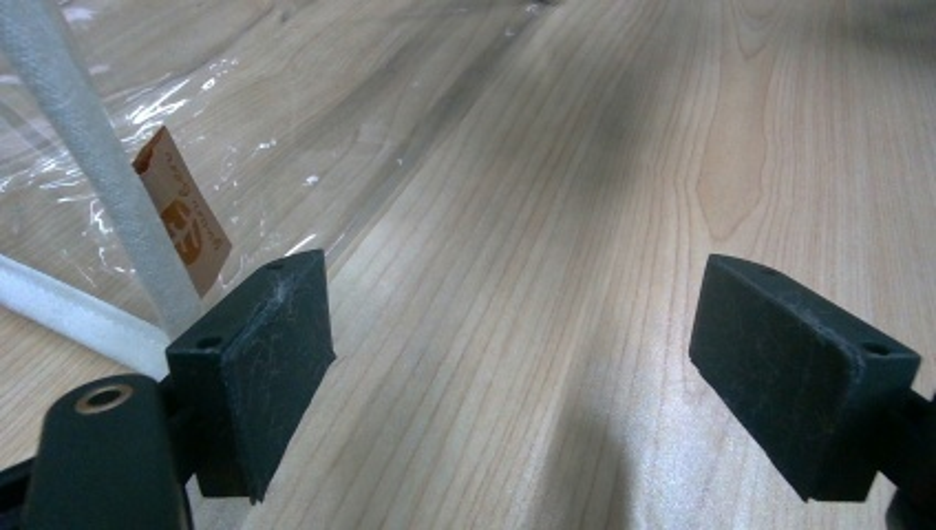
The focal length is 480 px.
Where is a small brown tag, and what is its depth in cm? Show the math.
Location: (193, 226)
Edge pixels: (150, 141), (217, 275)
Apparent size = √((217 - 150)² + (275 - 141)²) = 150 px
Real size ≈ 3.0 cm
Depth = focal length × real size / apparent size = 480 × 3.0 / 150 = 9.6 cm
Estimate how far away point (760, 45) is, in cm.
23.6
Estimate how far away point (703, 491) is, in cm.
10.9
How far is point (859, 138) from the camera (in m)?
0.194
